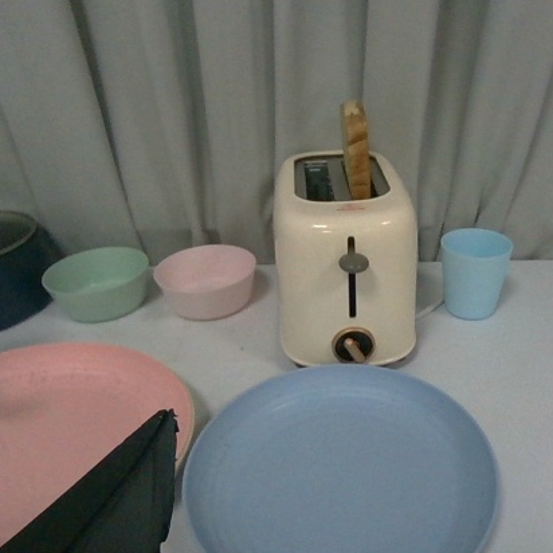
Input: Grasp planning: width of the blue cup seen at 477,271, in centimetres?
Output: 6.8 cm
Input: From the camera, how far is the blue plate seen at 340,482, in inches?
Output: 16.1 in
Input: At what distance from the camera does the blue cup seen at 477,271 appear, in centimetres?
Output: 56.5 cm
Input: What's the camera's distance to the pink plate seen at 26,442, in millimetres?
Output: 447 mm
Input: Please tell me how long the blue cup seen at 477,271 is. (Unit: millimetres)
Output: 106 mm
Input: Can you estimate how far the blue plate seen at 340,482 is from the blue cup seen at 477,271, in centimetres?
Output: 27.3 cm
